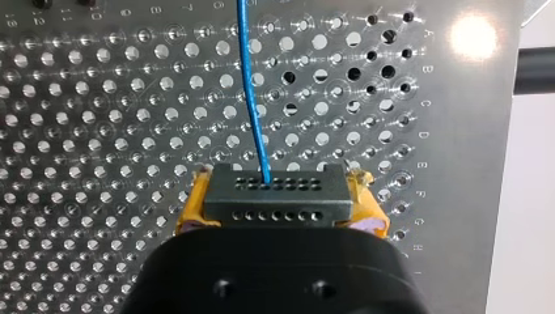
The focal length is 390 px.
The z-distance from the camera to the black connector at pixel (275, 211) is 4.4 inches.
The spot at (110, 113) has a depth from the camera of 10.8 inches.
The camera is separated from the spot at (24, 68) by 10.7 inches.
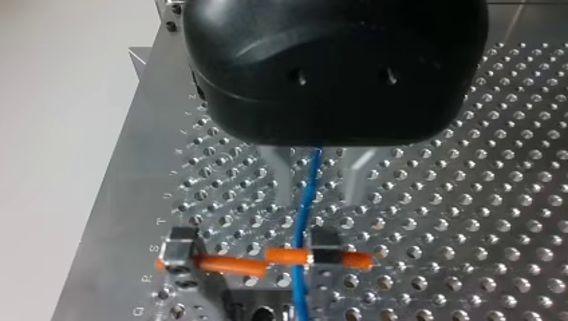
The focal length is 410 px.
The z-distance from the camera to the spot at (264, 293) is 9.2 inches.
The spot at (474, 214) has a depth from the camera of 10.4 inches.
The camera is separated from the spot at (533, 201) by 10.5 inches.
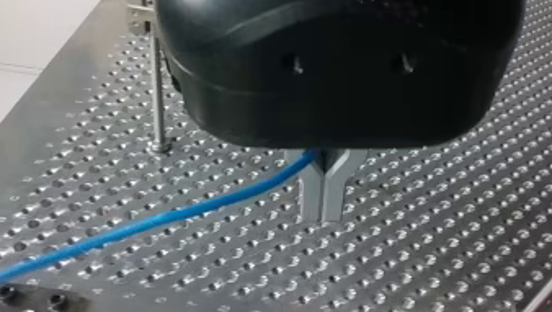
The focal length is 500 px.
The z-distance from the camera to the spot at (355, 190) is 16.0 inches.
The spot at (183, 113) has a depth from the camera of 17.9 inches.
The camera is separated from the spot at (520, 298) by 13.6 inches.
